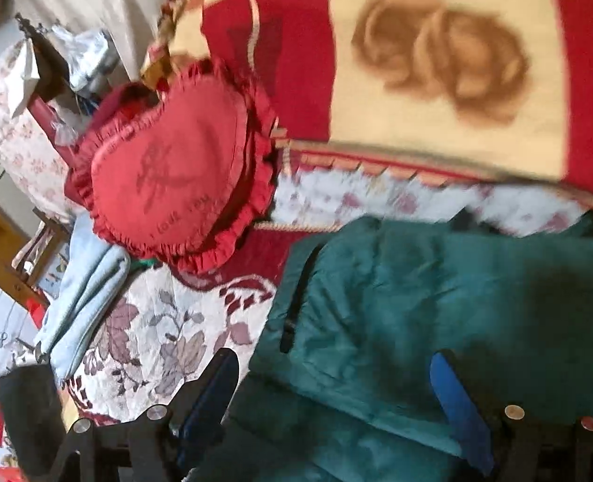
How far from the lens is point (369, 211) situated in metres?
0.36

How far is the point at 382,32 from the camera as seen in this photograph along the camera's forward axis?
262 mm

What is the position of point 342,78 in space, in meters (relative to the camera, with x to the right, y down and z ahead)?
(0.050, -0.203, 0.316)

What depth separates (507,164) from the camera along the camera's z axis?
21.6 cm

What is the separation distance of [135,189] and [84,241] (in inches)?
8.54

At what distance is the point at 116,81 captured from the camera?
645mm

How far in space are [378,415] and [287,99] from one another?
37.9 cm

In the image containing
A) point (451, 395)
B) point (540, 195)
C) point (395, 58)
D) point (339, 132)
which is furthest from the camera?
point (339, 132)

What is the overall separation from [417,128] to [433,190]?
0.07 metres

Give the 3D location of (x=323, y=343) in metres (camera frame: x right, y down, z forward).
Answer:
(0.021, 0.082, 0.222)

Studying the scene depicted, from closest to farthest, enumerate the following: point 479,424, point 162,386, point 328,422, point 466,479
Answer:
point 479,424 < point 466,479 < point 328,422 < point 162,386

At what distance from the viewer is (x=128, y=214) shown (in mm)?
471

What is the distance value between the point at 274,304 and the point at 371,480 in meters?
0.19

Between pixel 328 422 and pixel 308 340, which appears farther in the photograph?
pixel 308 340

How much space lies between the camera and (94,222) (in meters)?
0.54

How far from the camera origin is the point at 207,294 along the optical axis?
18.81 inches

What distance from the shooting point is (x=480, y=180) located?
0.25 meters

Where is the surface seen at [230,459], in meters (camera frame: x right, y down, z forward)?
(-0.064, 0.186, 0.196)

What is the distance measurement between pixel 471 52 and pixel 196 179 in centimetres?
41.6

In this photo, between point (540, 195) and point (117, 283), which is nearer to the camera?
point (540, 195)

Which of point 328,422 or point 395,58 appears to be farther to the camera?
point 395,58

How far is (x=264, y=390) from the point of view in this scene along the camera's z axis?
0.754 ft

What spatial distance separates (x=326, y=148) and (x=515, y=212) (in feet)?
0.78
